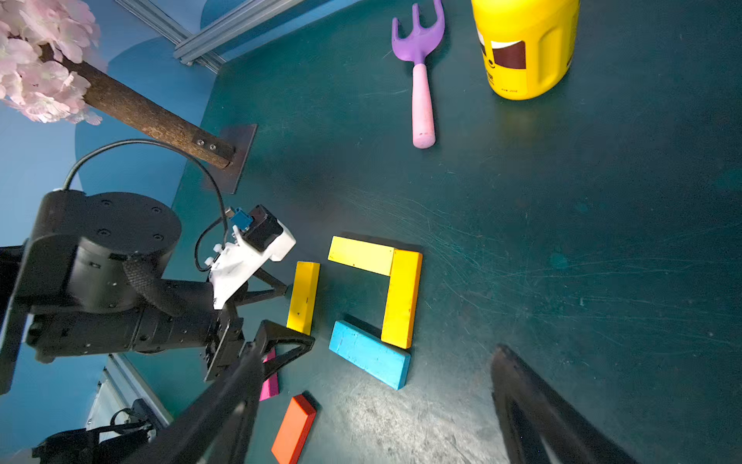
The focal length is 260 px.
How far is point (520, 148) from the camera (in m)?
0.26
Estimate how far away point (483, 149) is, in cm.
27.7
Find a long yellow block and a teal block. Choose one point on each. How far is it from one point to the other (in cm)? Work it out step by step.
Long yellow block: pixel (369, 256), depth ≈ 30.1 cm
Teal block: pixel (380, 358), depth ≈ 26.1 cm
Offset across the image ≈ 9.1 cm
Depth offset = 30.1 - 26.1 = 4.0 cm
Straight-line distance = √(offset across the image² + depth offset²) = √(9.1² + 4.0²) = 9.9 cm
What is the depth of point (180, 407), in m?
0.43
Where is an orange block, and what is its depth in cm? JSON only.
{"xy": [300, 413], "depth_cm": 29.3}
